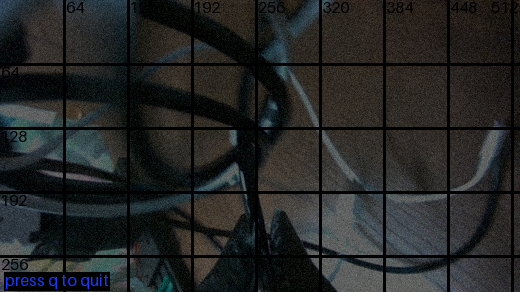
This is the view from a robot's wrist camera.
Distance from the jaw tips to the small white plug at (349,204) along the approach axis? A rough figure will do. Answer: 11 cm.
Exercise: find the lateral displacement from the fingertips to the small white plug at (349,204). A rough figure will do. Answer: That's 8 cm right.
